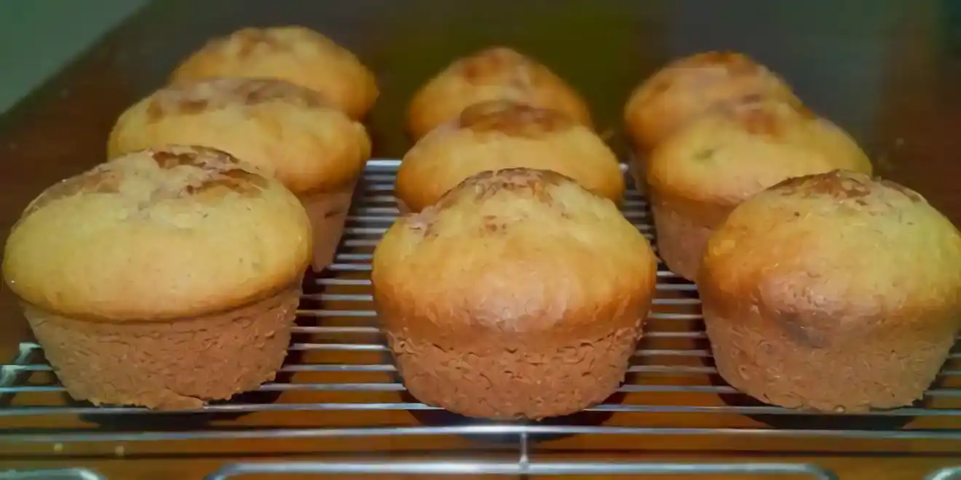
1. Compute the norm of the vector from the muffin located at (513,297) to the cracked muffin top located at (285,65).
About 7.5 in apart.
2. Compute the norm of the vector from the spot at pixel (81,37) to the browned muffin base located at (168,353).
About 13.9 in apart.
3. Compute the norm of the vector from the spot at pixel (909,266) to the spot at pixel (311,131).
About 7.6 in apart.
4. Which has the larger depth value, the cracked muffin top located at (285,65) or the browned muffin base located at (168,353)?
The cracked muffin top is the farther one.
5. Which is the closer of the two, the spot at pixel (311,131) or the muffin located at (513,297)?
The muffin located at (513,297) is nearer.
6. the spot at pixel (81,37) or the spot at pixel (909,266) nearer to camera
Going with the spot at pixel (909,266).
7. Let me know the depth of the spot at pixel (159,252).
I'd estimate 14.7 in.
